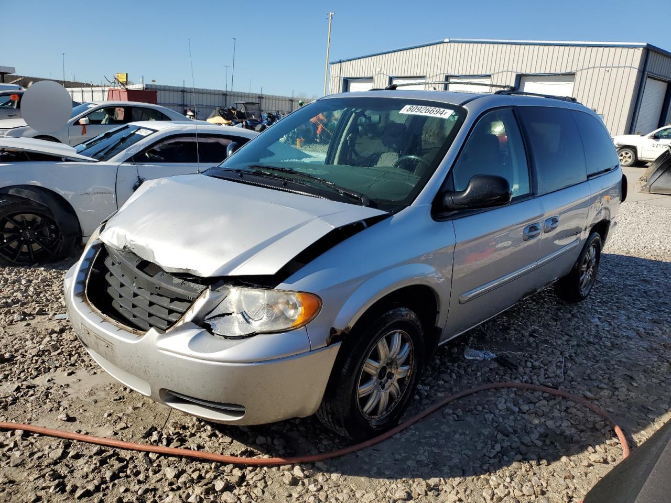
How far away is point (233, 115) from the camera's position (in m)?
21.5

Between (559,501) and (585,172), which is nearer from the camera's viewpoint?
(559,501)

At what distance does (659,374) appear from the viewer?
3.83 metres

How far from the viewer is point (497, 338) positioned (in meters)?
4.22

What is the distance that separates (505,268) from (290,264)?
1.75 meters

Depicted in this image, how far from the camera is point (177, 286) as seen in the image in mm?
2369

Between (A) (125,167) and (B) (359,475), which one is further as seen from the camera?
(A) (125,167)

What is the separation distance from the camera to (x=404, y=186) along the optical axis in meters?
2.94

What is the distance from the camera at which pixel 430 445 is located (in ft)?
9.13

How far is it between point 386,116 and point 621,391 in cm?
247

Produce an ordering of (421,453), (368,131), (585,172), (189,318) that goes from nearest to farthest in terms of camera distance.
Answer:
1. (189,318)
2. (421,453)
3. (368,131)
4. (585,172)

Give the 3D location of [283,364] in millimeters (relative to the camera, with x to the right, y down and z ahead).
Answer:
(-218, 472, 2160)

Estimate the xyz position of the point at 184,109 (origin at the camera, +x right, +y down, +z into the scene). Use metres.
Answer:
(-8.27, -7.78, 28.38)

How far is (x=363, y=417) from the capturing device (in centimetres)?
264

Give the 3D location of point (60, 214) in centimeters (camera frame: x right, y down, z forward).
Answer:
(-273, -37, 514)

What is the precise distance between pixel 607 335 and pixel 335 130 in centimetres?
295

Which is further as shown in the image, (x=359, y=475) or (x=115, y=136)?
(x=115, y=136)

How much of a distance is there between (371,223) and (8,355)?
8.57 ft

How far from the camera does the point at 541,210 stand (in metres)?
3.70

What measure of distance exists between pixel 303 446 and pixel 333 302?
931 millimetres

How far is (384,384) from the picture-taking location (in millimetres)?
2754

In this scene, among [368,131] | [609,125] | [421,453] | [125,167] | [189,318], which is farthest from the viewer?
[609,125]

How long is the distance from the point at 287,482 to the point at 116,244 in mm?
1464
